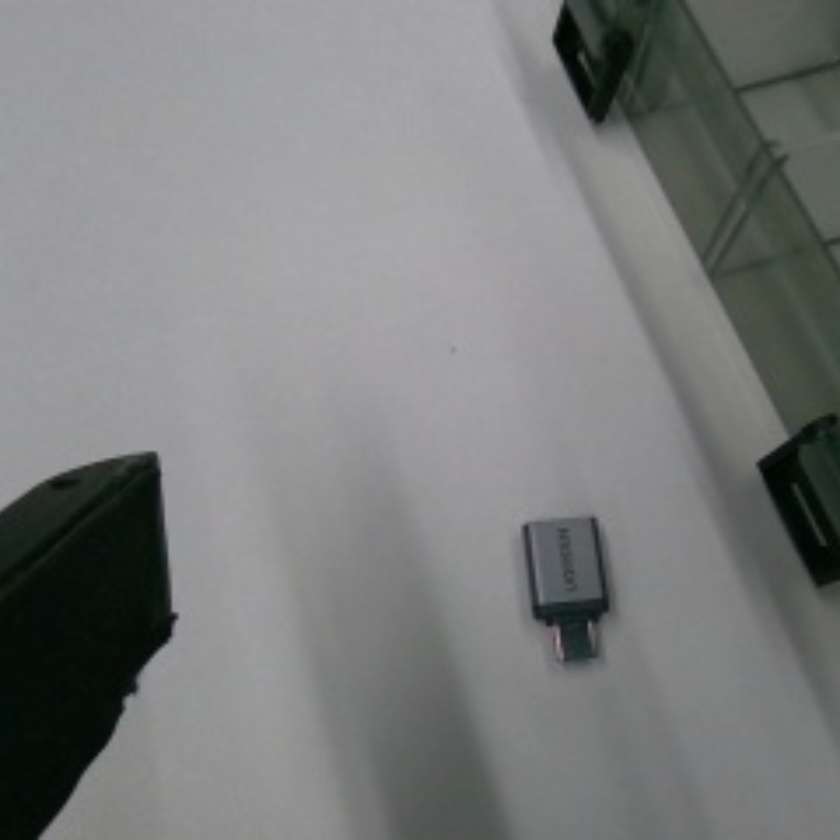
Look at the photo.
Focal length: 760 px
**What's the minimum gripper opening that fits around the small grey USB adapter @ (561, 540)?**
13 mm

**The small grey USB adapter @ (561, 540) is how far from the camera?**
147 mm

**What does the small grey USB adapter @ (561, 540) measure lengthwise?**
26 mm

